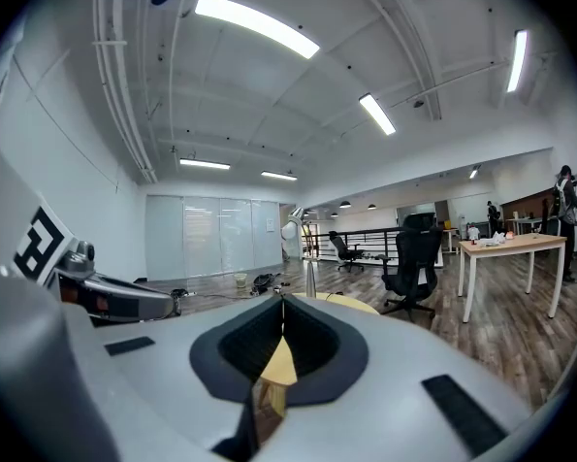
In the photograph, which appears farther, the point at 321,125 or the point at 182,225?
the point at 182,225

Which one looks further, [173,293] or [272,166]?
[272,166]

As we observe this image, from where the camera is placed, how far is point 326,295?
2.495 ft

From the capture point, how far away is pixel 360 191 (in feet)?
12.524

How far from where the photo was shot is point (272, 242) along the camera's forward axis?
5167mm

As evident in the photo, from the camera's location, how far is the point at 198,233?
3.783 metres

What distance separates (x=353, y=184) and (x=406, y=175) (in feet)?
4.842

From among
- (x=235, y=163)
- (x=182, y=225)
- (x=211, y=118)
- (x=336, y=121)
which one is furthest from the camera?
(x=235, y=163)

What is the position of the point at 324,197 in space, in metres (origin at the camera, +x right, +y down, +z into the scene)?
(1.223, -1.129, 4.833)

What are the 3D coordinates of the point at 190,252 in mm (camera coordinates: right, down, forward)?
(-2735, 638, 3619)

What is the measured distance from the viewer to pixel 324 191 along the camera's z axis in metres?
4.819

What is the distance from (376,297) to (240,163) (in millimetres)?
5001

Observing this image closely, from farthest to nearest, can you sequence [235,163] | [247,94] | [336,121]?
[235,163] → [336,121] → [247,94]

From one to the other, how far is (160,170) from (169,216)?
4.589 feet

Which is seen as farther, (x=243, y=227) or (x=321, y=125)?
(x=243, y=227)

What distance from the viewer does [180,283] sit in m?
2.970

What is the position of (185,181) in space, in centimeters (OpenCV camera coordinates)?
(-300.3, -141.6, 359.7)

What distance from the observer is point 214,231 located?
405.9 cm

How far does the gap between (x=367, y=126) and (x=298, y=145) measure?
1.940 metres

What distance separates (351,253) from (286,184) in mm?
3632

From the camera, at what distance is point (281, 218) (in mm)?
5577

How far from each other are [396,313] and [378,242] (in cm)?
322.5

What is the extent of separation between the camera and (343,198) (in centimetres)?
450.9
